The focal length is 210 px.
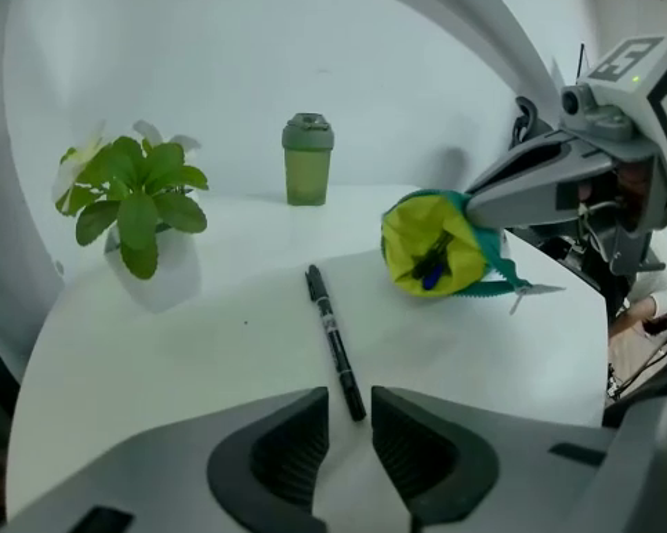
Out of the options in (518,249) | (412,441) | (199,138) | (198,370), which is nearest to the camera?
(412,441)

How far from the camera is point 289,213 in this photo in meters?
0.34

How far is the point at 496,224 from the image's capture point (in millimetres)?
117

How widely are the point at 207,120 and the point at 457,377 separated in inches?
23.30

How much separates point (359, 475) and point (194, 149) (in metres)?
0.58

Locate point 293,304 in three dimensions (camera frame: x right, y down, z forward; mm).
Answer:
(-34, 31, 171)

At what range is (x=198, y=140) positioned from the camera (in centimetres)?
38.5

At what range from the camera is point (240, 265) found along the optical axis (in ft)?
0.69

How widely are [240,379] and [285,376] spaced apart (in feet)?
0.09

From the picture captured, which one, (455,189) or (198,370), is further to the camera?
(455,189)

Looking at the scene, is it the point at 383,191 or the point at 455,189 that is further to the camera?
the point at 455,189

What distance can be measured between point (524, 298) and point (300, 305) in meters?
0.26

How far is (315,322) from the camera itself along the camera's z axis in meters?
0.16

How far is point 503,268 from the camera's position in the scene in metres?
0.13

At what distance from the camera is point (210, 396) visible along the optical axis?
10.2cm

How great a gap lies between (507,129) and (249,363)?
145.5 cm

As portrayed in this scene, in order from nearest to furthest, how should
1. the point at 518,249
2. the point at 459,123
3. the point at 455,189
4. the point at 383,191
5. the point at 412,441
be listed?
the point at 412,441 → the point at 518,249 → the point at 383,191 → the point at 459,123 → the point at 455,189

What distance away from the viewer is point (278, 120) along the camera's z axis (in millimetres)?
443

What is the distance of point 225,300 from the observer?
0.17 m

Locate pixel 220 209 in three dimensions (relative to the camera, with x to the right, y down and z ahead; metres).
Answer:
(-0.199, -0.103, 0.345)

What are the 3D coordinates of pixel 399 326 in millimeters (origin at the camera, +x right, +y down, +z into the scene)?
(53, 48, 158)

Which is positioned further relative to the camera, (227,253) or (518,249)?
(518,249)

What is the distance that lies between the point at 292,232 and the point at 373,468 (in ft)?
0.86
